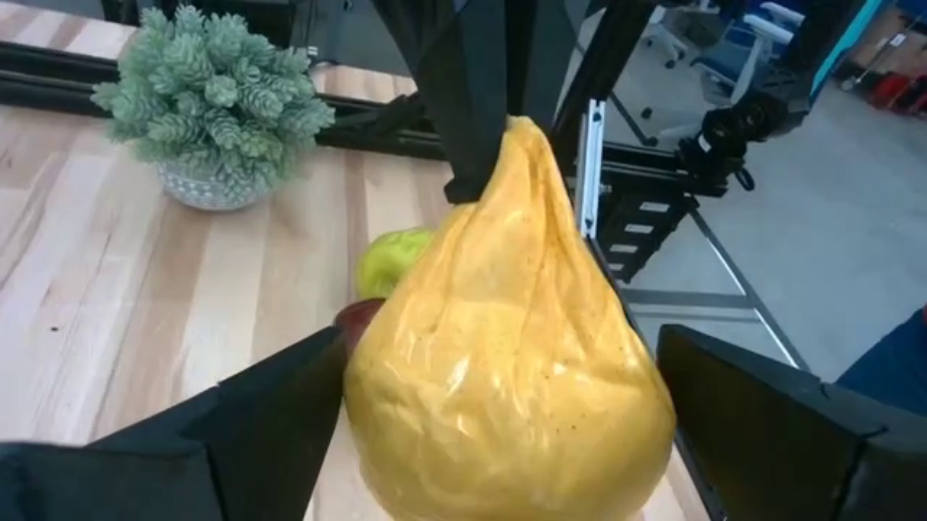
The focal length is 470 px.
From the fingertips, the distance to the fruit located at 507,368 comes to 2.9 centimetres.
